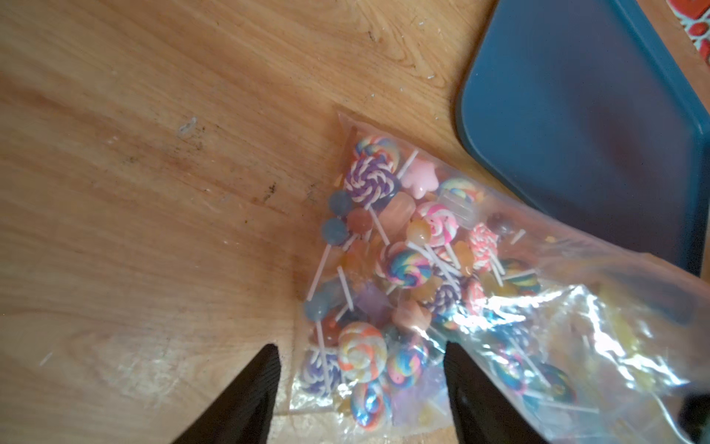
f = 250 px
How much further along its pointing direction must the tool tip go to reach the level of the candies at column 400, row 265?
0.05 metres
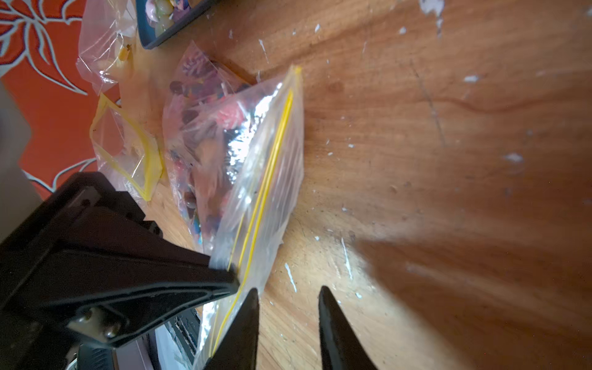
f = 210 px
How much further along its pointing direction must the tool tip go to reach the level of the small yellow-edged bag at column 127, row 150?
0.24 metres
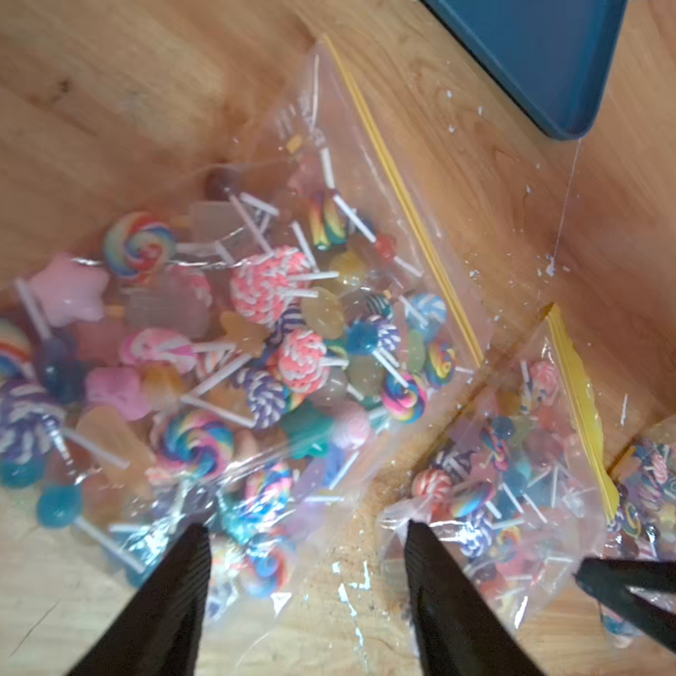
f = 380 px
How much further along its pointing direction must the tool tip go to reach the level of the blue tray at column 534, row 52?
0.23 metres
